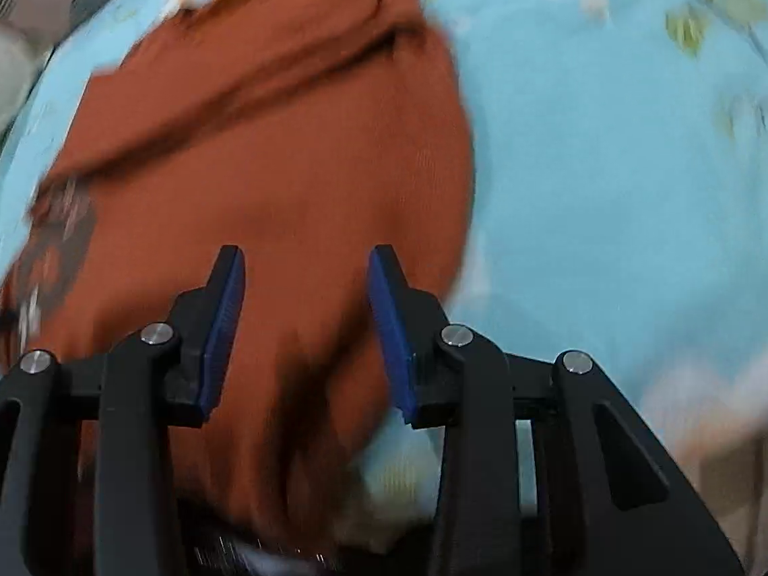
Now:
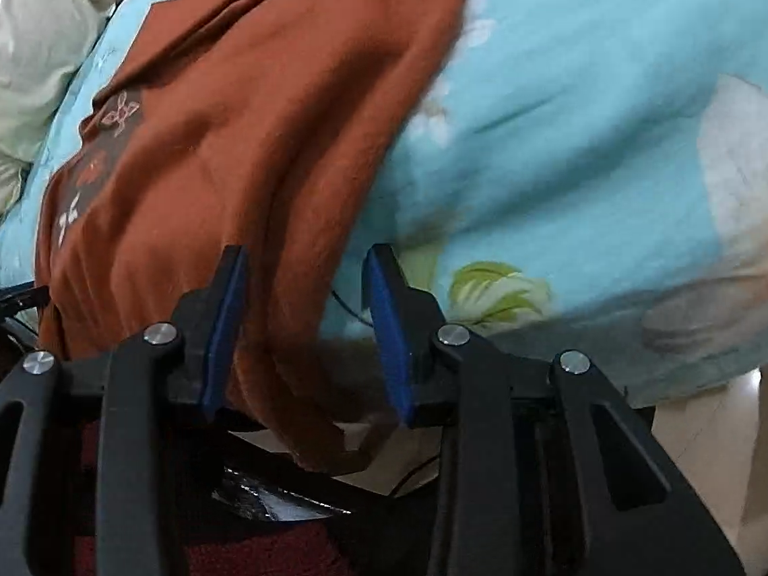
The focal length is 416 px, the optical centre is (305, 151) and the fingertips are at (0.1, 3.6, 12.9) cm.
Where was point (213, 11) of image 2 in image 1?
[169, 125]
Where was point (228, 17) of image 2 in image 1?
[187, 135]
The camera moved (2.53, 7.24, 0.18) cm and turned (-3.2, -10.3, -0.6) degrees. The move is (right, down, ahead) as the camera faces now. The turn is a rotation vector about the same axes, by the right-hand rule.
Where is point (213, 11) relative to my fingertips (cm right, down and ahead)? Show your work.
Same point in image 1: (169, 125)
Lens distortion: too large to triangulate
Depth by eye ≈ 30.1 cm
Right of the camera ≈ -7.0 cm
Down from the camera ≈ -10.8 cm
From the fingertips = (right, down, depth) − fingertips = (-7.0, -10.8, 30.1) − (0.1, 3.6, 12.9) = (-7.1, -14.4, 17.2) cm
Is that point where the fingertips would close? no
